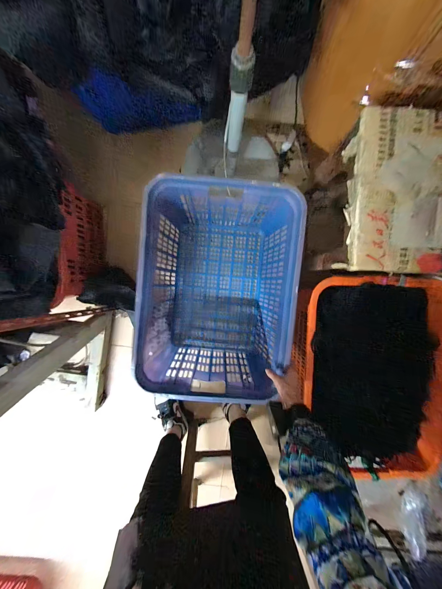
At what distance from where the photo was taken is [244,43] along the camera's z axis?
1.170 ft

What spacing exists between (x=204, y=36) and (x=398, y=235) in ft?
1.942

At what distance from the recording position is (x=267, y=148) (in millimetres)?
753

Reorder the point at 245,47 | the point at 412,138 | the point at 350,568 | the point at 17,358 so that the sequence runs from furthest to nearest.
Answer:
the point at 17,358, the point at 412,138, the point at 245,47, the point at 350,568

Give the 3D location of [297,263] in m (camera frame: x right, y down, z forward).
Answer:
(0.205, -0.084, 0.554)

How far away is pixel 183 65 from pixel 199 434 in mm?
1192

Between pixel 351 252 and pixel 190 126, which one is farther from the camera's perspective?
pixel 190 126

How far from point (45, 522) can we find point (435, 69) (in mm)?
2266

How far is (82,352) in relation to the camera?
2.778 ft

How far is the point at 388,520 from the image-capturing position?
920mm

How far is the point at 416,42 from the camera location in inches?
14.99

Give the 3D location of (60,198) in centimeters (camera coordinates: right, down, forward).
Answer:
(-45.9, -27.5, 58.9)

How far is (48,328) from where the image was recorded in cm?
57.5

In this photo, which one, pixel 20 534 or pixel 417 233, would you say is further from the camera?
pixel 20 534

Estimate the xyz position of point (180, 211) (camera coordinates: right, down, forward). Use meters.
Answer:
(-0.153, -0.316, 0.784)

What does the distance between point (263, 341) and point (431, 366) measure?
510 millimetres

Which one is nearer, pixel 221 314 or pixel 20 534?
pixel 221 314

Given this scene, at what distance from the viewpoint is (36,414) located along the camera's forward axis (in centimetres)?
121.8

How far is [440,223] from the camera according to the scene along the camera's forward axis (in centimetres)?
42.2

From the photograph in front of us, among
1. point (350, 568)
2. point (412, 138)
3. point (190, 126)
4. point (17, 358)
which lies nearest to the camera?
point (350, 568)

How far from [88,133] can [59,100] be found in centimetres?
8.9

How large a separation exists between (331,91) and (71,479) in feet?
6.995

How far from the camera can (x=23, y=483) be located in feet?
3.682
